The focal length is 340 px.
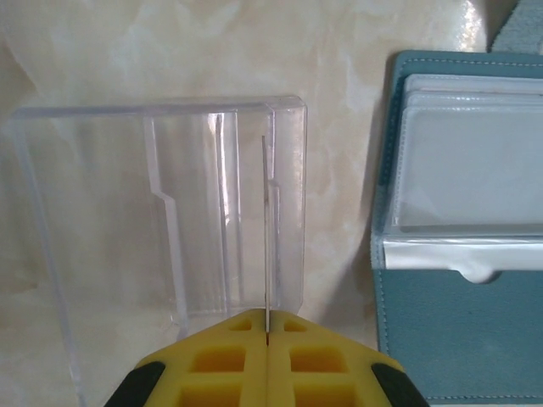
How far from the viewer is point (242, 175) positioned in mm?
153

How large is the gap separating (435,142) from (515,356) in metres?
0.102

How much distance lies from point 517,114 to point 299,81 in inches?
3.68

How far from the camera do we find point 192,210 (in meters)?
0.157

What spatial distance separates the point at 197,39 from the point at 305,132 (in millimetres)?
59

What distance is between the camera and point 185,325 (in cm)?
17.6

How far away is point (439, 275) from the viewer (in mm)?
158

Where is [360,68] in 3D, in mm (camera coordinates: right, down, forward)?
(40, -59, 141)

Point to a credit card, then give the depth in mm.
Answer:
(267, 220), 160 mm

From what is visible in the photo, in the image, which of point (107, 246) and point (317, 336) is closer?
point (317, 336)

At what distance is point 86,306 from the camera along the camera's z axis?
0.170m

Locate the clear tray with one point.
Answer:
(128,111)

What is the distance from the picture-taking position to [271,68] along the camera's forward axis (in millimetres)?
139

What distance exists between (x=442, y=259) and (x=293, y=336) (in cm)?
11.7

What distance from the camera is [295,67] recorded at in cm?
14.0

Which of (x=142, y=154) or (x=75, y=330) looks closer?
(x=142, y=154)

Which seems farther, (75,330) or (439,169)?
(75,330)

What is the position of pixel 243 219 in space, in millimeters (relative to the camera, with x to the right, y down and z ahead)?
(-10, 6, 159)

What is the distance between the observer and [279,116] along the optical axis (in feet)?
0.477
